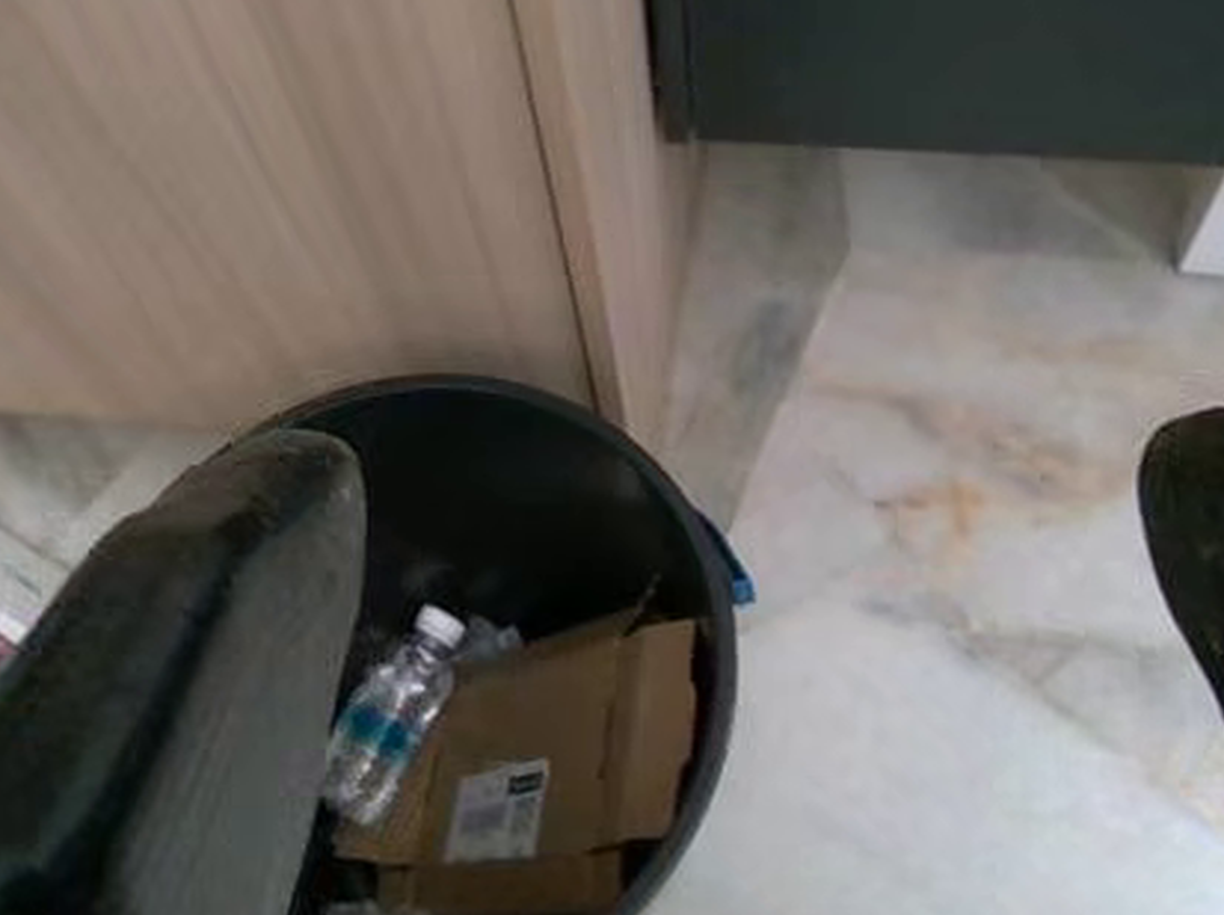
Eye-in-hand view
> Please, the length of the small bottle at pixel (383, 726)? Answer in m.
Probably 0.13 m.
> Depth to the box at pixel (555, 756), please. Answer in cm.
61 cm or so.
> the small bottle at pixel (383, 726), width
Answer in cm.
Something like 5 cm.
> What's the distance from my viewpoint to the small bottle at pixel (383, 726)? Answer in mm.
Roughly 715 mm from the viewpoint.
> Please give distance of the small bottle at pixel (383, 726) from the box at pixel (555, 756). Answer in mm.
The distance is about 148 mm.
